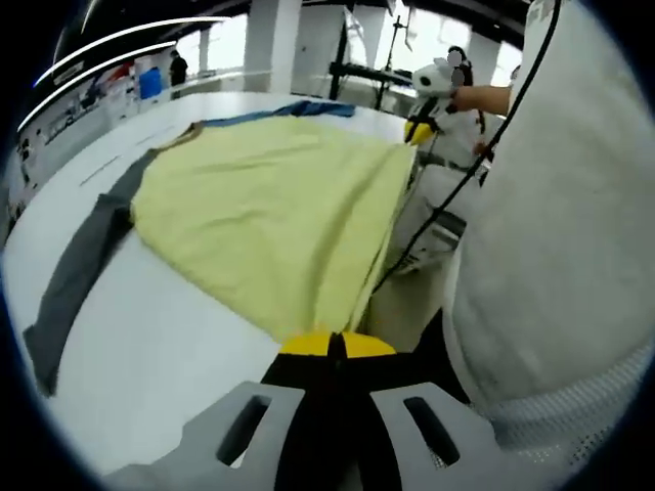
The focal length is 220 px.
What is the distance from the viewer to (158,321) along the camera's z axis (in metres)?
0.11

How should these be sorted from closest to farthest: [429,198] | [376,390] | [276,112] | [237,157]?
1. [376,390]
2. [237,157]
3. [276,112]
4. [429,198]

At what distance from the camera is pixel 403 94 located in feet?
4.98

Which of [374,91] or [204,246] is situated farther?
[374,91]

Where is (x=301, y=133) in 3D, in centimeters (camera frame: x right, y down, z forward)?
(-5.8, -18.5, 33.1)

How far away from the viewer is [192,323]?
0.12m

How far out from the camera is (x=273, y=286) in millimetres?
143

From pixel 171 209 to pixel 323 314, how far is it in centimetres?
18.7

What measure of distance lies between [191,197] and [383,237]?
0.659 feet

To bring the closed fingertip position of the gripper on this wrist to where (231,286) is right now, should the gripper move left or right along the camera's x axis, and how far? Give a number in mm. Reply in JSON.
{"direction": "left", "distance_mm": 70}

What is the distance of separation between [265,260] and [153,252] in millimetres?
114

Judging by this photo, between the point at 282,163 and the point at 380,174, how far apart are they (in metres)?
0.12

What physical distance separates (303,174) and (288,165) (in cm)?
2.9

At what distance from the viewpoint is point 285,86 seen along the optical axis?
336.2 centimetres

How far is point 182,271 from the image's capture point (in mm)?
139

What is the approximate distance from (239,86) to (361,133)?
10.209ft

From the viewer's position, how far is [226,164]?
0.794 ft

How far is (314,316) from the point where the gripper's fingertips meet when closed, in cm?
1.8

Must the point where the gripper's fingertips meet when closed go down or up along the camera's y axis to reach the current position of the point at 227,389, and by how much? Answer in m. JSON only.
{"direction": "down", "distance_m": 0.036}

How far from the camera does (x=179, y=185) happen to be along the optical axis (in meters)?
0.20

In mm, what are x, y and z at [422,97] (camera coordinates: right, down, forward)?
(167, -281, 328)

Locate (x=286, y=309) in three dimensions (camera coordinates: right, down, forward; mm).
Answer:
(-32, 43, 133)

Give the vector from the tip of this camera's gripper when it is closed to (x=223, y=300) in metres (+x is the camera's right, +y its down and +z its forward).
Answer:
(-0.074, -0.011, 0.007)

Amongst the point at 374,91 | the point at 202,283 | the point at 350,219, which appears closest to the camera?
the point at 202,283

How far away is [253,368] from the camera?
0.352 feet

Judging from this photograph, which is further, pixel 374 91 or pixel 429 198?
pixel 374 91
